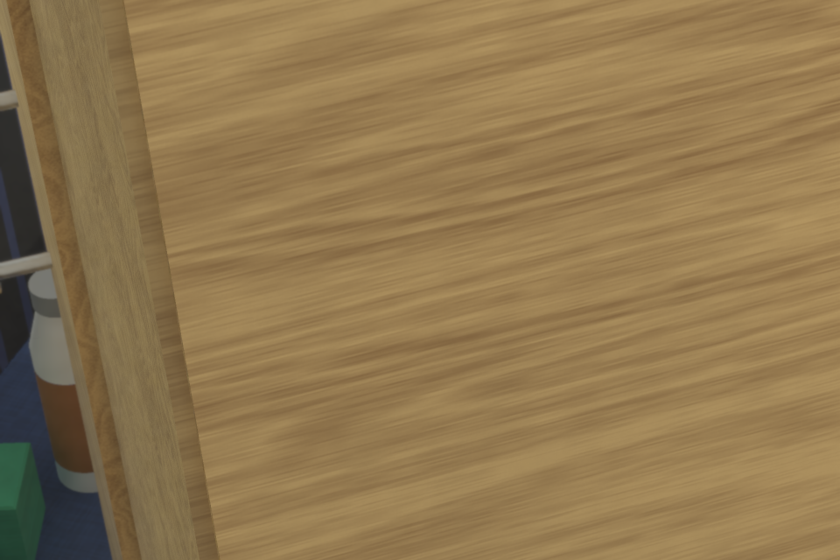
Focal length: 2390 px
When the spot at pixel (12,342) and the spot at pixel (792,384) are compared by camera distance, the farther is the spot at pixel (12,342).
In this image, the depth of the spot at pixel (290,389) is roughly 70.8 cm.
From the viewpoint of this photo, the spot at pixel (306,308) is 69.1 cm away.
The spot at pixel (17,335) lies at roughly 161.0 cm from the camera.
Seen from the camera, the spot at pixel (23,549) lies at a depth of 126.9 cm.
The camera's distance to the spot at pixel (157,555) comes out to 94.2 cm.
